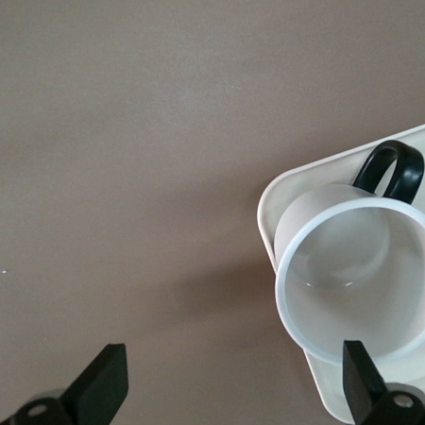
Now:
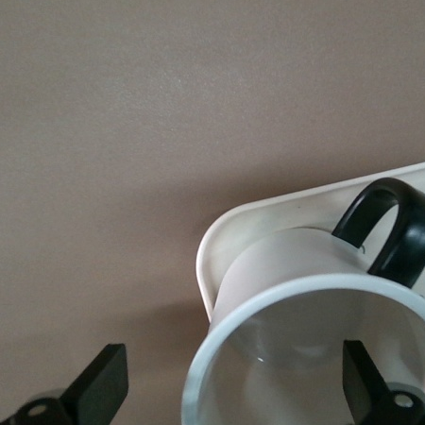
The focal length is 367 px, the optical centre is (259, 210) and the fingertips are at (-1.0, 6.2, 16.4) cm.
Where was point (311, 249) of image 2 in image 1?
[338, 193]
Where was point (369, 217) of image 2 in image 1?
[378, 170]
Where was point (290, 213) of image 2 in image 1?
[320, 175]
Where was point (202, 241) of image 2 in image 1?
[260, 200]
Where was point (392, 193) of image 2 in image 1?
[393, 150]
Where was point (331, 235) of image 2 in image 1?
[352, 186]
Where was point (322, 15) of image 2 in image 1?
[331, 28]
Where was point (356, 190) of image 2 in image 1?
[368, 152]
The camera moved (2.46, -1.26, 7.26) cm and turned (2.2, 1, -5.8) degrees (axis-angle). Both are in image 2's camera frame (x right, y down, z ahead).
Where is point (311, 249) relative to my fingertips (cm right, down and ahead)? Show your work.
In image 1: (338, 193)
Lens distortion: small
Without the rotation = (338, 193) rotated by (-2.2, -1, 5.8) degrees = (332, 215)
Disparity in y = 215 - 249 = -34 px
Pixels from centre = 215 - 210 = 5 px
Depth = (focal length * move down - pixels from centre * move ahead) / disparity = (367 * (-1.26) - 5 * 7.26) / (-34) = (-462.42 - 36.3) / (-34) = -498.72 / (-34) = 14.7 cm
Right of the camera = (x - centre x) * depth / focal length = (311 - 259) * 14.7 / 367 = 2.1 cm
Down from the camera = (y - centre y) * depth / focal length = (249 - 210) * 14.7 / 367 = 1.6 cm
Offset = (right, down, depth) - fingertips = (2.1, 1.6, 14.7) - (-1.0, 6.2, 16.4) = (3.1, -4.6, -1.7) cm
Between the fingers? no
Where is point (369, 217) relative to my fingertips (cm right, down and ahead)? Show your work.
In image 1: (378, 170)
Lens distortion: small
Without the rotation = (378, 170) rotated by (-2.2, -1, 5.8) degrees = (373, 196)
Disparity in y = 196 - 217 = -21 px
Pixels from centre = 196 - 210 = -14 px
Depth = (focal length * move down - pixels from centre * move ahead) / disparity = (367 * (-1.26) - (-14) * 7.26) / (-21) = (-462.42 - (-101.64)) / (-21) = -360.78 / (-21) = 17.2 cm
Right of the camera = (x - centre x) * depth / focal length = (369 - 259) * 17.2 / 367 = 5.2 cm
Down from the camera = (y - centre y) * depth / focal length = (217 - 210) * 17.2 / 367 = 0.3 cm
Offset = (right, down, depth) - fingertips = (5.2, 0.3, 17.2) - (-1.0, 6.2, 16.4) = (6.2, -5.9, 0.8) cm
Between the fingers? no
